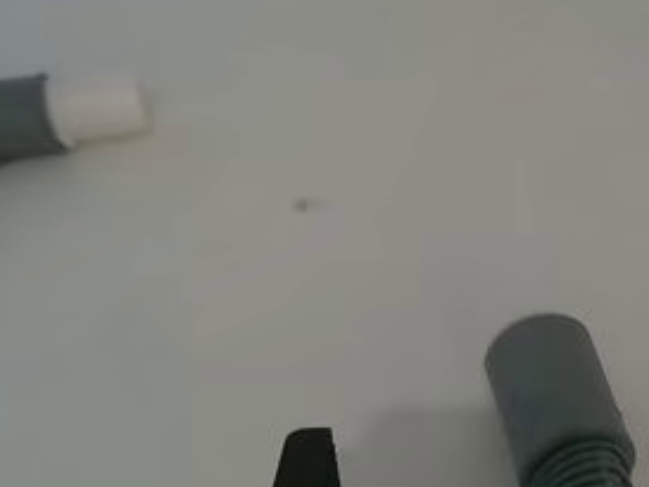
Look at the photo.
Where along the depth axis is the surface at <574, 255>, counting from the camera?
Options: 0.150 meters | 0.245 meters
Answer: 0.245 meters
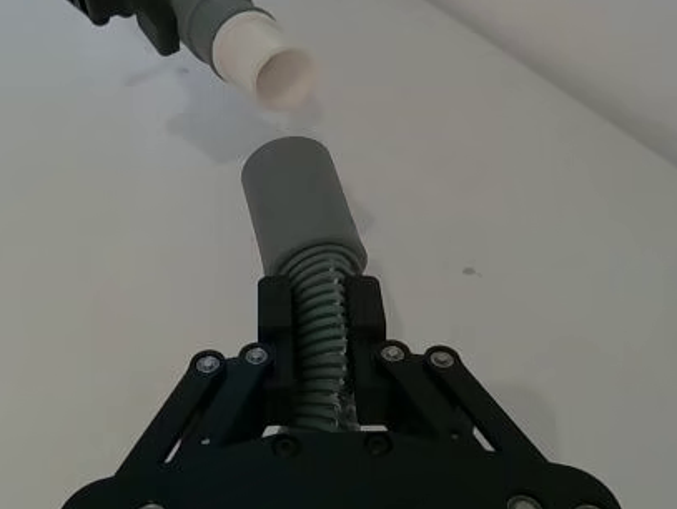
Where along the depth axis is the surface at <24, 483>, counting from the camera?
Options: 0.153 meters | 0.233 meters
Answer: 0.233 meters
